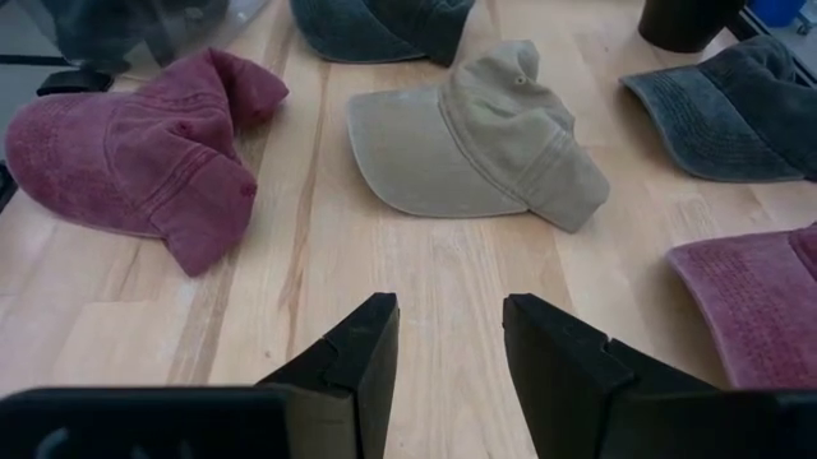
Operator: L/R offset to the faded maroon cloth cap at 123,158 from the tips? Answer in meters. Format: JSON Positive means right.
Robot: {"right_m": -0.201}
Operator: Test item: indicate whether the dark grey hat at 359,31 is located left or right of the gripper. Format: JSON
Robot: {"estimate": "left"}
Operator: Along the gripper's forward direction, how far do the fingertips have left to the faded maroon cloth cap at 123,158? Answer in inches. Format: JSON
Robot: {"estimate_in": 6.9}
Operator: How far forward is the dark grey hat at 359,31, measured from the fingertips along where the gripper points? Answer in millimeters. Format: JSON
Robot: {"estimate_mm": 377}
